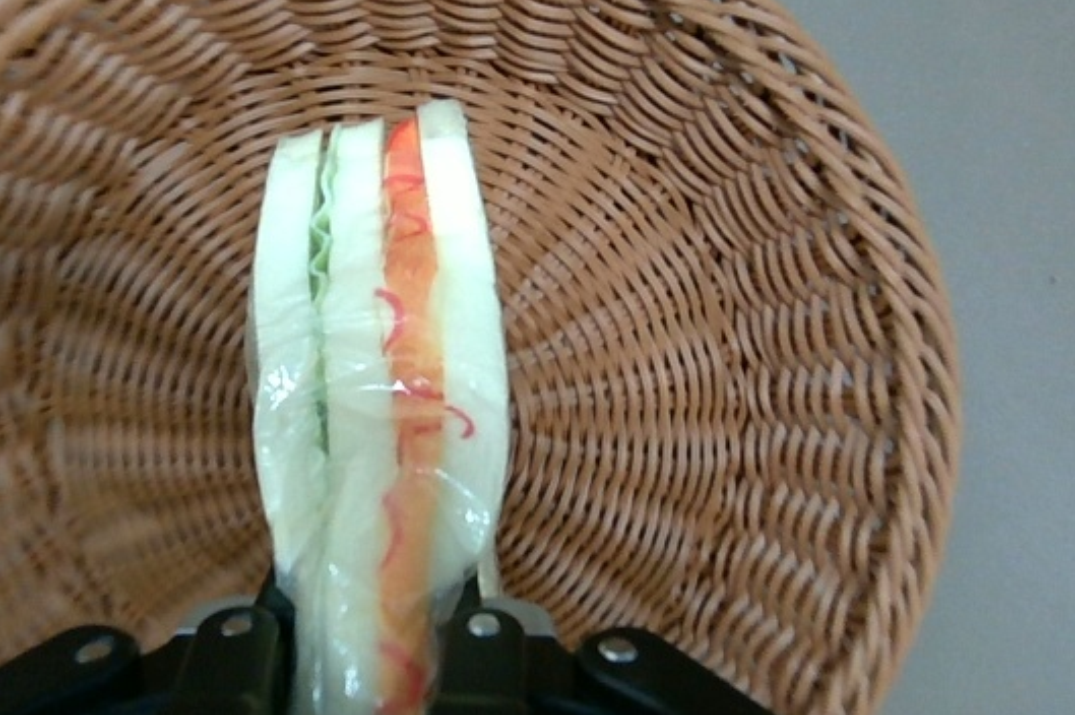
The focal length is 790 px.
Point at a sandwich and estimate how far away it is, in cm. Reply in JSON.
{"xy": [381, 425], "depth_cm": 14.7}
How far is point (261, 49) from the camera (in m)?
0.222
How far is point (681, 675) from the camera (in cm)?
10.4
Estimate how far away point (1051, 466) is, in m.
0.261
